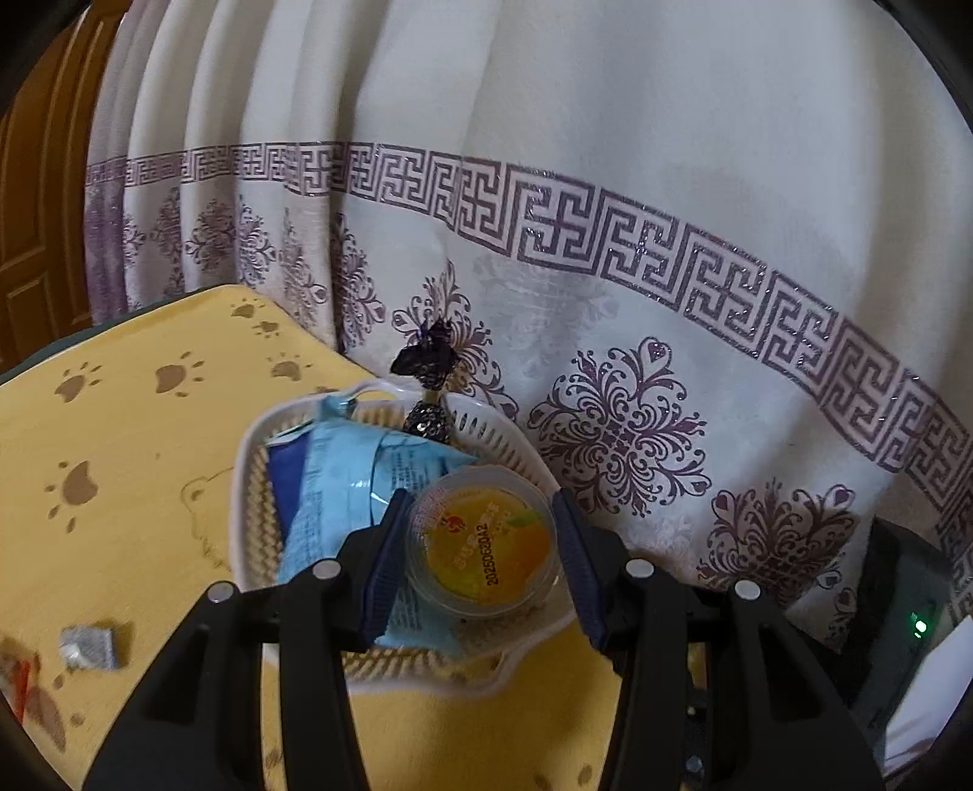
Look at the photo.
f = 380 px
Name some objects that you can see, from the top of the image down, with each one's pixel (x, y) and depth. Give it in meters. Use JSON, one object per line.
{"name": "light blue plastic package", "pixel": [352, 470], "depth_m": 0.128}
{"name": "white plastic basket", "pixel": [492, 648], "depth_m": 0.128}

